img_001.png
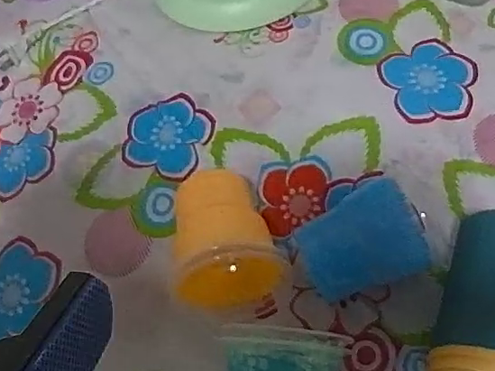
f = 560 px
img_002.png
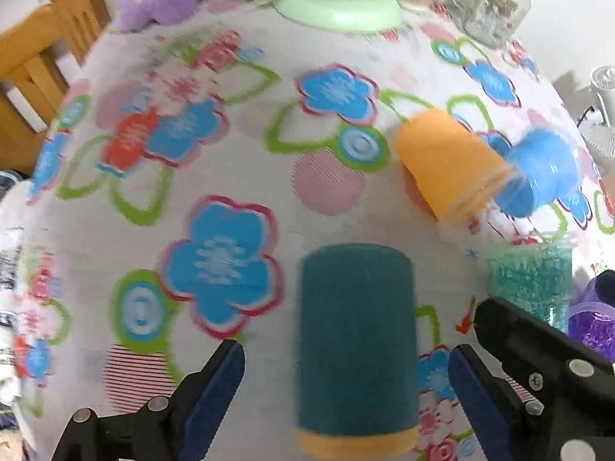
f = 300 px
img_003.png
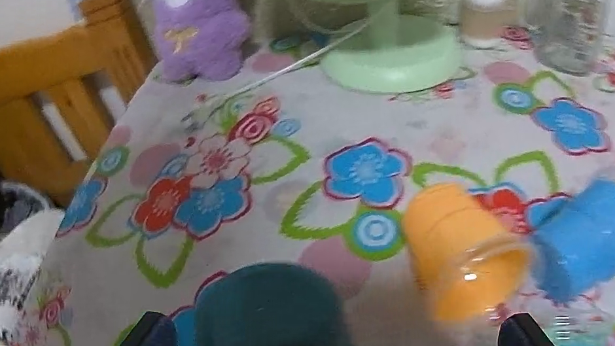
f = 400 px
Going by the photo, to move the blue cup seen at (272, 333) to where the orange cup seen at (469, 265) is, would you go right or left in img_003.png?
Right.
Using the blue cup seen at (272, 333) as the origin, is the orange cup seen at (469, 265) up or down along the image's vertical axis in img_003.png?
Up.
